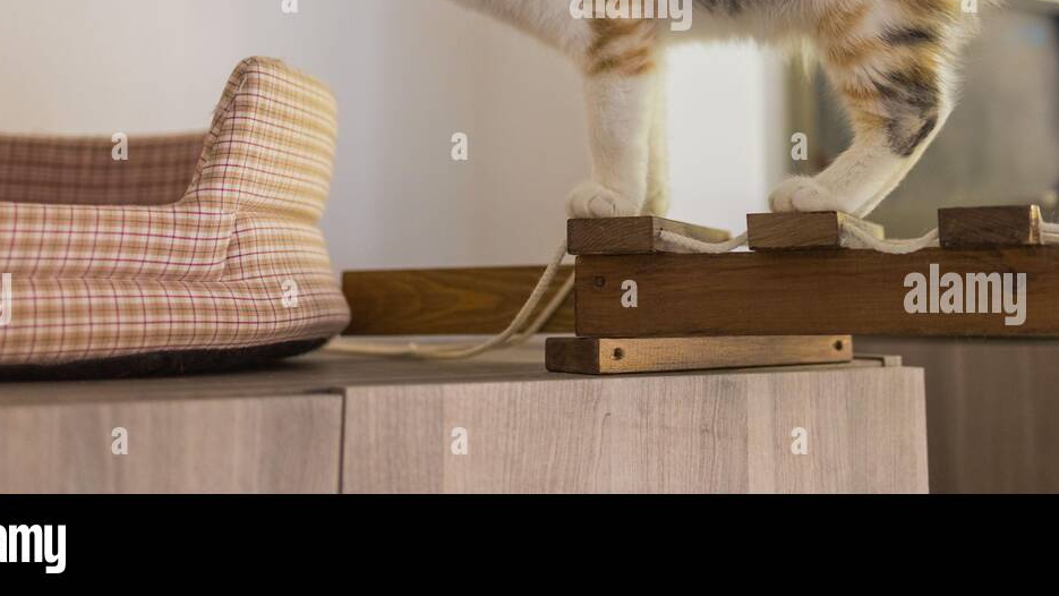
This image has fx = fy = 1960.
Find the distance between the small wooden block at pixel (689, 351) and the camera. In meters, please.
1.064
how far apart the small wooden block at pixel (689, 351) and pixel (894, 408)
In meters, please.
0.124
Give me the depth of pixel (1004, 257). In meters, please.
0.944
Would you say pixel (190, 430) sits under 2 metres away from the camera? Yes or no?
yes
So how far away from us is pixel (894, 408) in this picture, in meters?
1.092
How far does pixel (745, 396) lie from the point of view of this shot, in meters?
1.019
